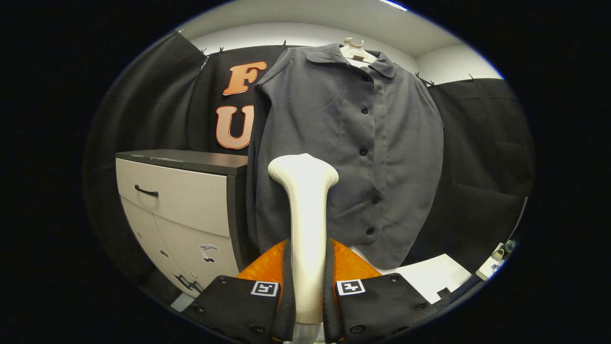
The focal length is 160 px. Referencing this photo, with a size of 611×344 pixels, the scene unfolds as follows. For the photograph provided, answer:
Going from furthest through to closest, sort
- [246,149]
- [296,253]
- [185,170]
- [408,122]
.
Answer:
[246,149] → [408,122] → [185,170] → [296,253]

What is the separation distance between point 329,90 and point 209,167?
282 mm

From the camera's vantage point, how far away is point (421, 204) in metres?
0.29

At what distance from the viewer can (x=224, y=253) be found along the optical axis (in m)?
0.29

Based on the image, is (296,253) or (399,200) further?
(399,200)

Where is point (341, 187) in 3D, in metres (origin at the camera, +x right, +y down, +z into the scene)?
(0.056, 0.017, 0.265)

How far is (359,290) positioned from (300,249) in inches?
2.61

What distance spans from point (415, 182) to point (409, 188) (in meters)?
0.02

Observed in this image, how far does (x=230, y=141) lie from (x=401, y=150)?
35.04 inches

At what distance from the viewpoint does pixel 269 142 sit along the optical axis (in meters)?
0.25

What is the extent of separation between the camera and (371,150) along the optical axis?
0.885ft

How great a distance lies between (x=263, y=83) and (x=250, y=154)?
15.8cm

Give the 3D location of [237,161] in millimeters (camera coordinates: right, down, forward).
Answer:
(-152, -40, 310)

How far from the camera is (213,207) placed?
255 mm

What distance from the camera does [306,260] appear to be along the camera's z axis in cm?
10.6

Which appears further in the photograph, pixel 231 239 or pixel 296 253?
pixel 231 239

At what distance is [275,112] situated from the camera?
24.7cm

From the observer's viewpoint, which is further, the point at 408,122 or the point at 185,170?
the point at 408,122

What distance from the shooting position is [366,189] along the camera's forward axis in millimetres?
271

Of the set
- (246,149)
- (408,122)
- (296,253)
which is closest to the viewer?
(296,253)

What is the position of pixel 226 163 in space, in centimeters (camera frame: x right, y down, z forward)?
(-15.9, -3.3, 27.3)

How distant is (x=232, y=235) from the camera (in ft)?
0.91
